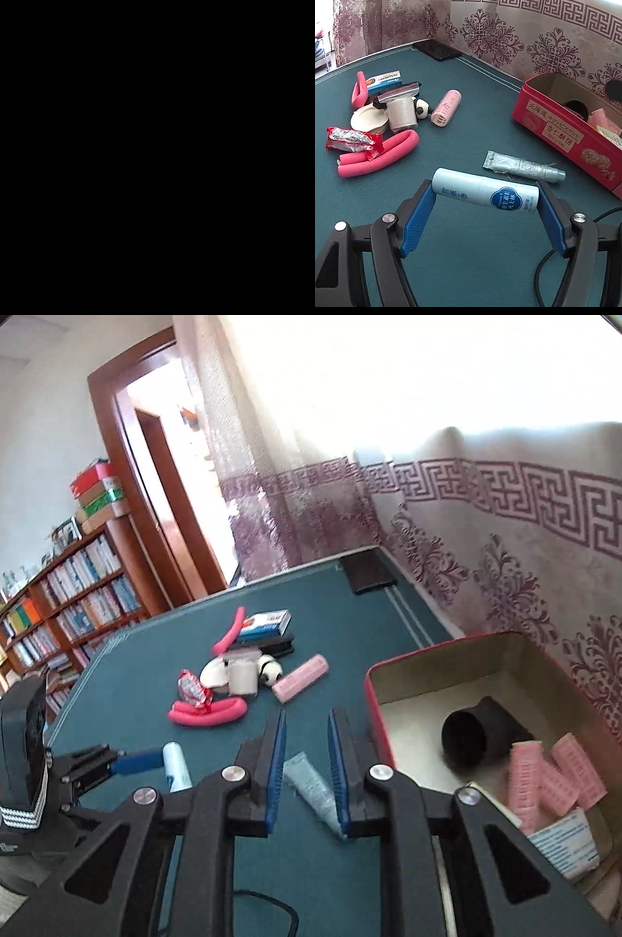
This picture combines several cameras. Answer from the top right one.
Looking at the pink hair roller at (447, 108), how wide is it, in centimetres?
roughly 2.7 centimetres
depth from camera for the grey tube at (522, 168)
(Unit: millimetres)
roughly 217 millimetres
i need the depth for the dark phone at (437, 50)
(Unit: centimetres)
roughly 45.6 centimetres
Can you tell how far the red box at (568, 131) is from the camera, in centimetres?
roughly 22.2 centimetres
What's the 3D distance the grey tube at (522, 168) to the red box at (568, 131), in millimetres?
roughly 81 millimetres
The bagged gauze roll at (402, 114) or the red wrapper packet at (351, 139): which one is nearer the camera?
the red wrapper packet
